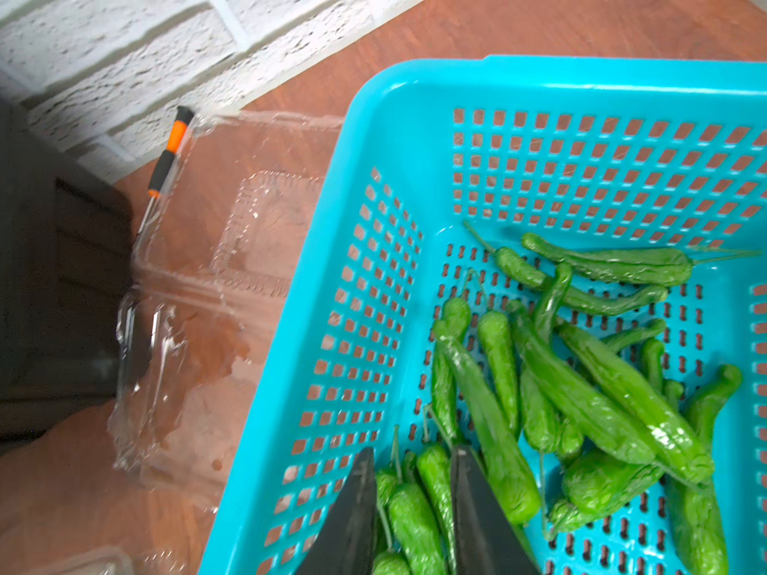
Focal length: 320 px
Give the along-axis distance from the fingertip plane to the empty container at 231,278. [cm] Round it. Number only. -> 18
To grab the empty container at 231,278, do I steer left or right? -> left
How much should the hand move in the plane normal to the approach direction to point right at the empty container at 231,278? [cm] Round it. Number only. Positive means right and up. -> [-16, -3]
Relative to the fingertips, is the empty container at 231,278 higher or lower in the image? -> higher
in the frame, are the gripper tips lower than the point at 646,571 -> no
